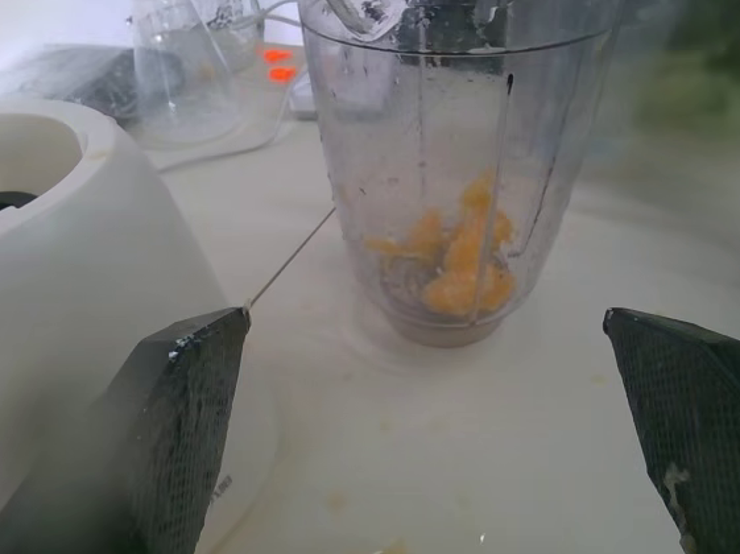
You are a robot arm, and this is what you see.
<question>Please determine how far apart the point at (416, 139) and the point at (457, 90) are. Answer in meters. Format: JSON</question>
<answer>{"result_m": 0.024}</answer>
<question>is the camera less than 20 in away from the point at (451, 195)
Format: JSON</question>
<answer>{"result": true}</answer>
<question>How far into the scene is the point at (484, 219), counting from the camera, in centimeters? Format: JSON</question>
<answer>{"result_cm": 21.2}</answer>
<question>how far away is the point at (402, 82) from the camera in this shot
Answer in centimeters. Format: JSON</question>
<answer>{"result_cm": 17.2}</answer>
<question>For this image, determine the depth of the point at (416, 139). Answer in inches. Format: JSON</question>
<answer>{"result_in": 7.3}</answer>
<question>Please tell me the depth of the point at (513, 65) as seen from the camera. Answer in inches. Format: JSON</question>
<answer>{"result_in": 6.4}</answer>
